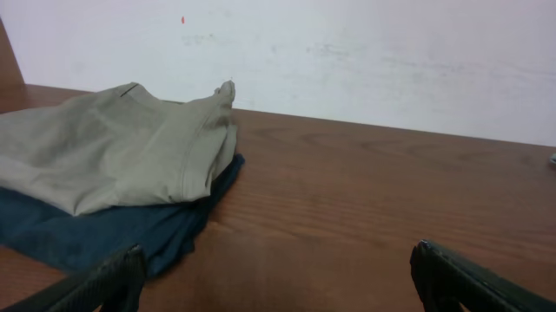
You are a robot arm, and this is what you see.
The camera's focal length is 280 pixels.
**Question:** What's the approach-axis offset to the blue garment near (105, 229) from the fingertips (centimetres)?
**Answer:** 12

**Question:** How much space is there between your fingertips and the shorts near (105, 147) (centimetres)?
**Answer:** 31

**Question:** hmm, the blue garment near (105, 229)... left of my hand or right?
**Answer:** left

